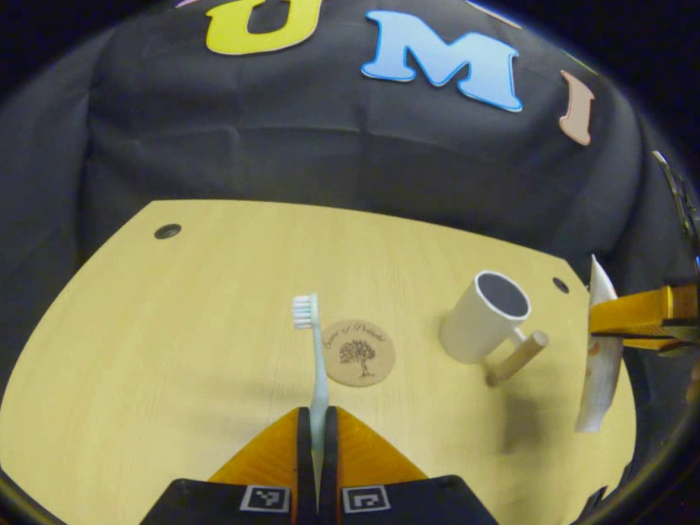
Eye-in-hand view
[request] Which side edge of the image is the white cup not close to, right or left?
[A] right
[B] left
[reply] [B]
[request] Which vertical line of a 3x3 composition grid lies farther from the white cup: left or right?
[A] left
[B] right
[reply] [A]
